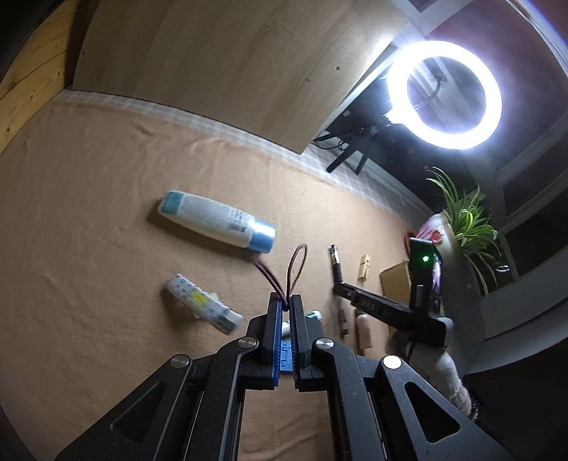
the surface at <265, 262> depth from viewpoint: 0.288 metres
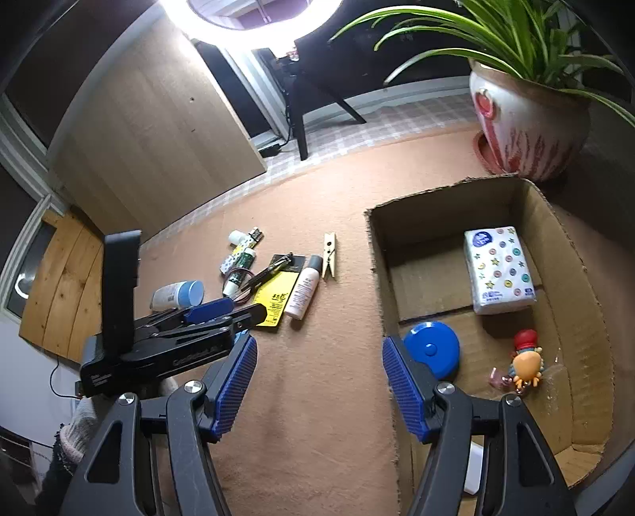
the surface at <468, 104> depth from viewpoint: 0.327 metres
